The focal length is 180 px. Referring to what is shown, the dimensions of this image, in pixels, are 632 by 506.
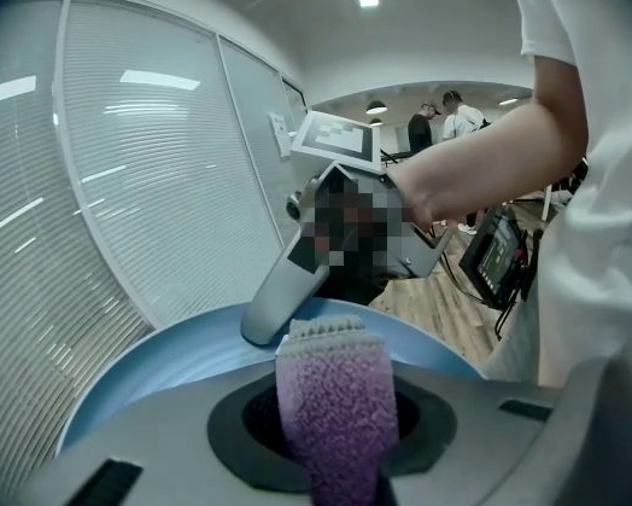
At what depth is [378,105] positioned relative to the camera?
3.385 m

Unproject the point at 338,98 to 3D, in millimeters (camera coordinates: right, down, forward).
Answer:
(333, -2557, 2507)

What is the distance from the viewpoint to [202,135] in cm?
85.3

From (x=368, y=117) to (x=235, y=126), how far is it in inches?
164.94

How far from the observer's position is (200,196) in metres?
0.861

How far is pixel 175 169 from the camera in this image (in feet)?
2.364

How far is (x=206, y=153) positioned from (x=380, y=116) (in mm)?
4499

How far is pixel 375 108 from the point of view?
344.0cm

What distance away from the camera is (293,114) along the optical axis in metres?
2.092

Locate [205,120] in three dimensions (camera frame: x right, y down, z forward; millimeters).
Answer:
(-653, -788, 864)

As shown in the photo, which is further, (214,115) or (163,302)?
(214,115)

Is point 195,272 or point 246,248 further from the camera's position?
point 246,248

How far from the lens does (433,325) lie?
103.9cm

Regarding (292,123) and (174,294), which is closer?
(174,294)

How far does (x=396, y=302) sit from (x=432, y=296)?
0.303m

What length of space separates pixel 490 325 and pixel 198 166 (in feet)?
6.720

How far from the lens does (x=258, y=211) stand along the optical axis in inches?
51.70

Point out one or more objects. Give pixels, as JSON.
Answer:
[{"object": "cloth", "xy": [333, 400]}, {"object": "plate", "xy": [165, 364]}]
